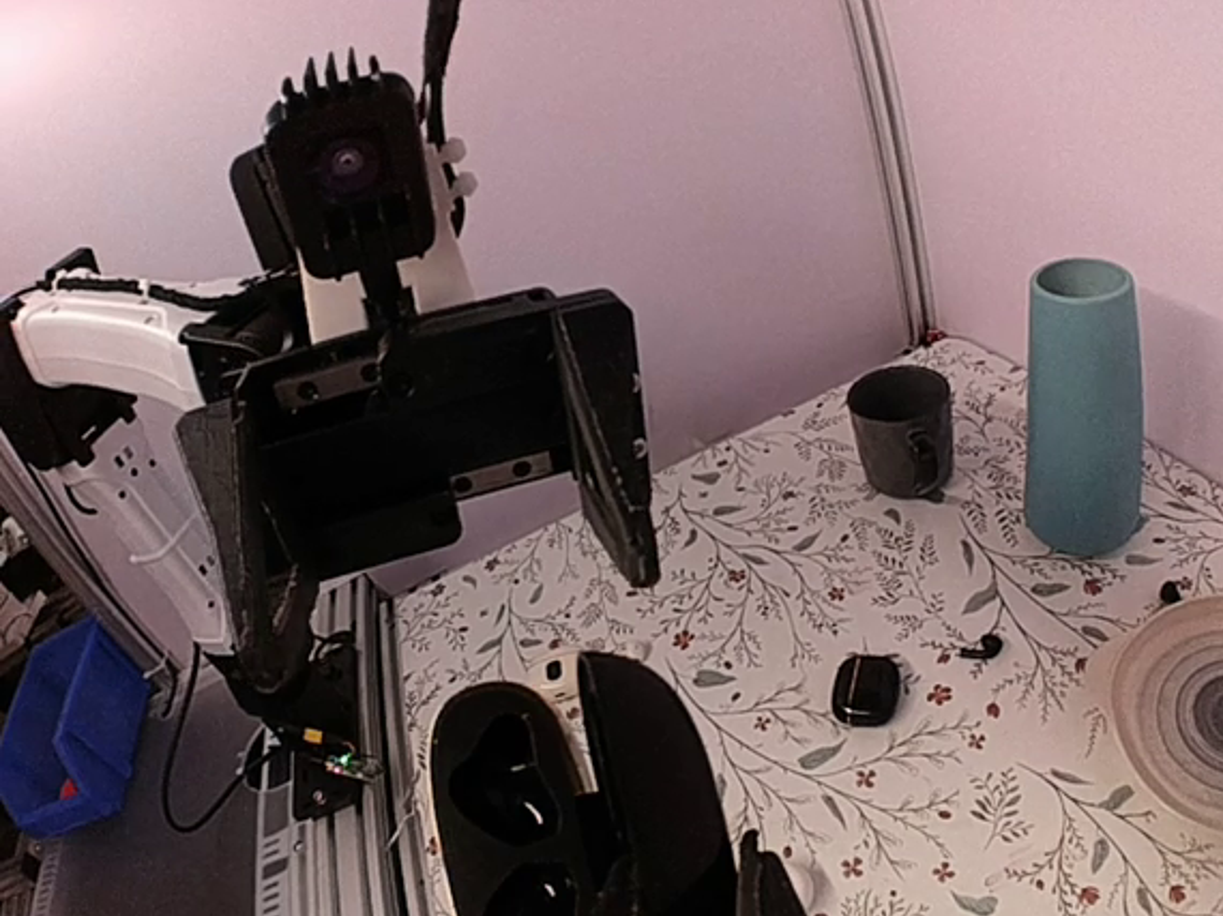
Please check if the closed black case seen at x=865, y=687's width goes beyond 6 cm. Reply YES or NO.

NO

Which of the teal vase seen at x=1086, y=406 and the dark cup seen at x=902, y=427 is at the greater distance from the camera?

the dark cup

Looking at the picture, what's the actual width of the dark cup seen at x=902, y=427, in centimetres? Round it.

8 cm

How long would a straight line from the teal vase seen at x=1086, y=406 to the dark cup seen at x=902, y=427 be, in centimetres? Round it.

16 cm

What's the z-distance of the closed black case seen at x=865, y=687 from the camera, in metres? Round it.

0.47 m

